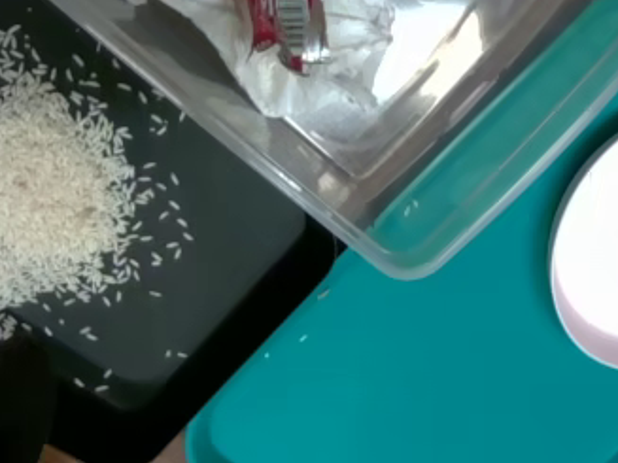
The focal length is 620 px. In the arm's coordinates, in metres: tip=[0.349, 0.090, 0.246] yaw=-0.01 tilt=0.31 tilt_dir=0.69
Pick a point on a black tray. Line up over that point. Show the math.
Black tray: pixel (118, 429)
Going straight down, the gripper lands at: (244, 104)
Error right in the image: about -0.079 m
Error up in the image: about -0.194 m
Image right, in the arm's axes = (cos(yaw), sin(yaw)) = (cos(-0.01), sin(-0.01)) = (1.000, -0.010)
Image up, in the arm's axes = (-sin(yaw), cos(yaw)) = (0.010, 1.000)
Move = error right * image right + error up * image up = -0.079 * (1.000, -0.010) + (-0.194) * (0.010, 1.000) = (-0.081, -0.193) m
New position = tip + move = (0.349, 0.090) + (-0.081, -0.193) = (0.268, -0.103) m
Distance to move = sqrt((-0.081)^2 + (-0.193)^2) = 0.209 m
Lined up to begin with (within 0.02 m)? 0.209 >= 0.02, so no
